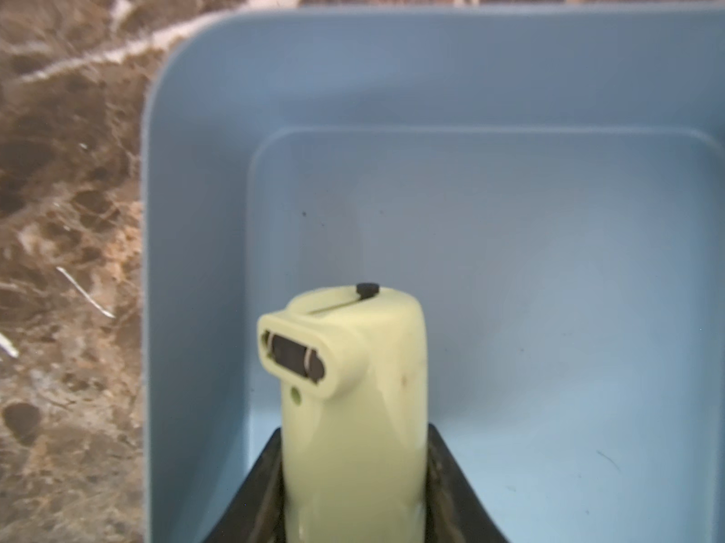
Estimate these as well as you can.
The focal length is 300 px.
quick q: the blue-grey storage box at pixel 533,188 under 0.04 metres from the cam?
no
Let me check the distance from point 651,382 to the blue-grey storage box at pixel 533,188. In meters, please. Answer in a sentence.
The vector from point 651,382 to the blue-grey storage box at pixel 533,188 has a length of 0.076 metres.
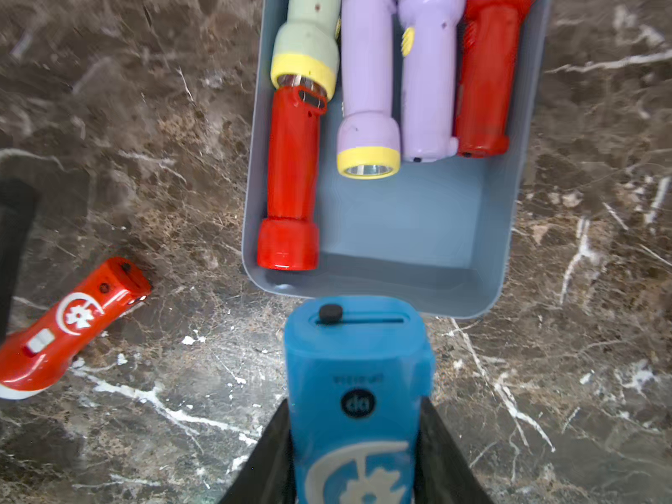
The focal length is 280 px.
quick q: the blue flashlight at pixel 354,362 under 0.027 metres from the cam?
no
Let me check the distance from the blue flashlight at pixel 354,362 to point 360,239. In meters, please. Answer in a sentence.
The vector from the blue flashlight at pixel 354,362 to point 360,239 has a length of 0.175 metres.
